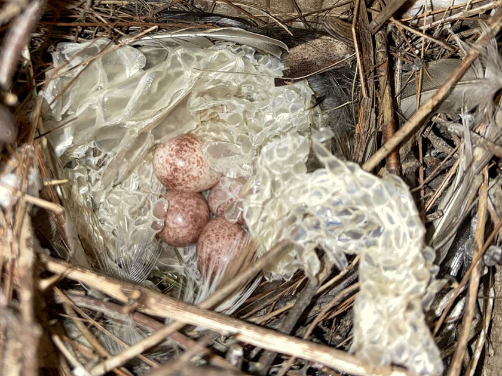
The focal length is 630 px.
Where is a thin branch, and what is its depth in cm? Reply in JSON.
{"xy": [436, 96], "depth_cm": 16.2}
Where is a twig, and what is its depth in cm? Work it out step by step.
Position in the image: (138, 321)
Edges: (54, 295), (232, 365)
Span in the image = √((232 − 54)² + (365 − 295)²) = 191 px
True span ≈ 4.8 cm
Depth = focal length × true span ÷ span in the image = 630 × 4.8 ÷ 191 = 15.8 cm
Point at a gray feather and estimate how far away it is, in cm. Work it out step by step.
Position in the image: (217, 36)
Edges: (133, 42), (287, 46)
Span in the image = √((287 − 133)² + (46 − 42)²) = 154 px
True span ≈ 4.9 cm
Depth = focal length × true span ÷ span in the image = 630 × 4.9 ÷ 154 = 20.0 cm
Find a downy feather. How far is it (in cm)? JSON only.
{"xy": [467, 85], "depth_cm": 16.7}
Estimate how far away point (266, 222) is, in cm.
17.2
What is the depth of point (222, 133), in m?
0.21
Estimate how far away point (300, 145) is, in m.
0.17
